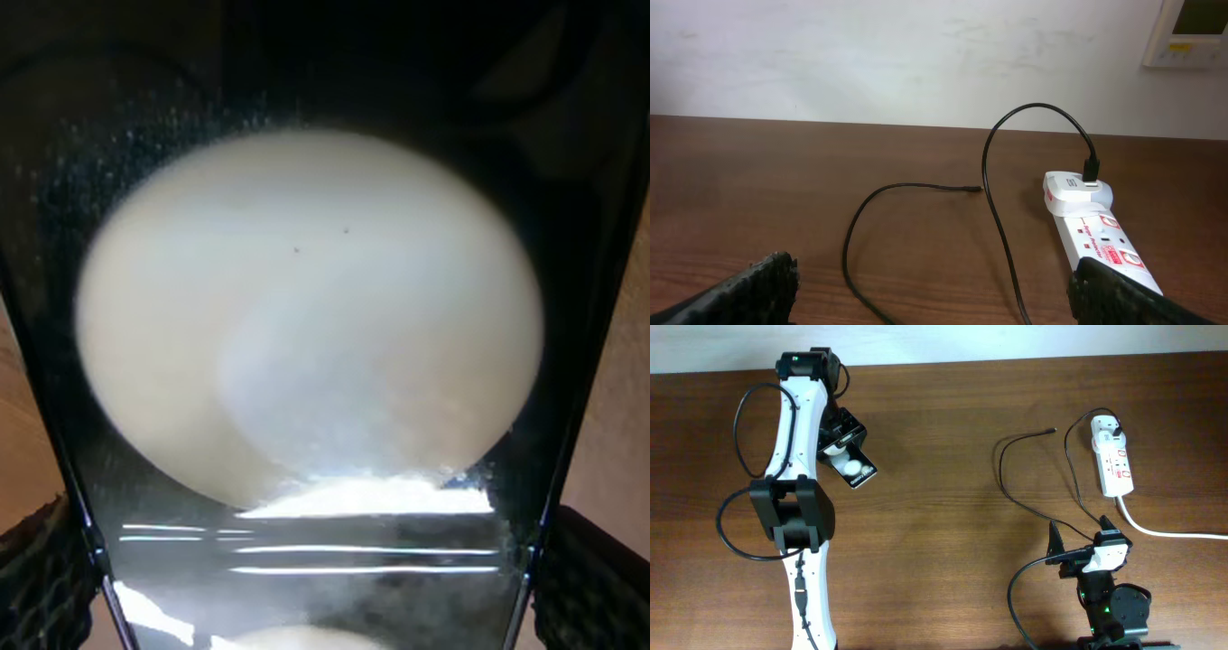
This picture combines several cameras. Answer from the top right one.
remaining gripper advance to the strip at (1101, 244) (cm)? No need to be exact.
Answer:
17
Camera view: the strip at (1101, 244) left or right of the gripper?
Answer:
right
